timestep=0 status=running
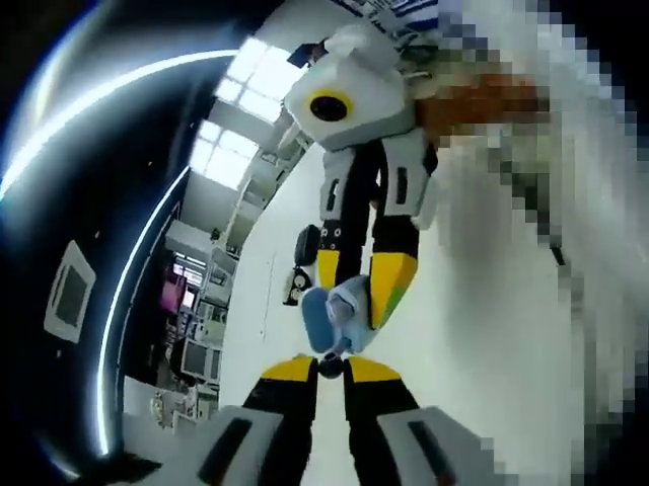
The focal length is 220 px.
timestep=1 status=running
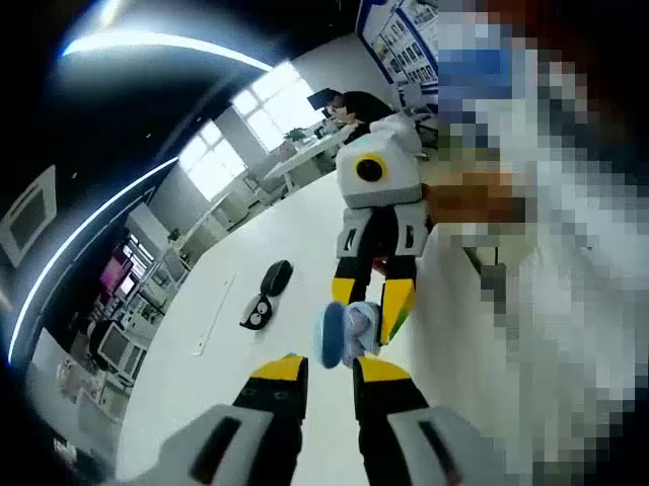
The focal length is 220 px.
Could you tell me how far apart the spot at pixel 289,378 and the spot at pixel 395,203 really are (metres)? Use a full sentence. The segment joining the spot at pixel 289,378 and the spot at pixel 395,203 has a length of 0.174 metres.
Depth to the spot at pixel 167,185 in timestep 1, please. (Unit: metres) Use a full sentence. From where the picture was taken, the spot at pixel 167,185 in timestep 1 is about 4.690 metres away.
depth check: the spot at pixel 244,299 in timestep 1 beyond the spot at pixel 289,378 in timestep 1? yep
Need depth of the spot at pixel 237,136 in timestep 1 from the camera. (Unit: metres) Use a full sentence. The distance from the camera to the spot at pixel 237,136 in timestep 1 comes out to 4.168 metres.
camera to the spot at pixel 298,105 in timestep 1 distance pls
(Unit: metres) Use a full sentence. Along the camera's viewing axis, the spot at pixel 298,105 in timestep 1 is 3.777 metres out.
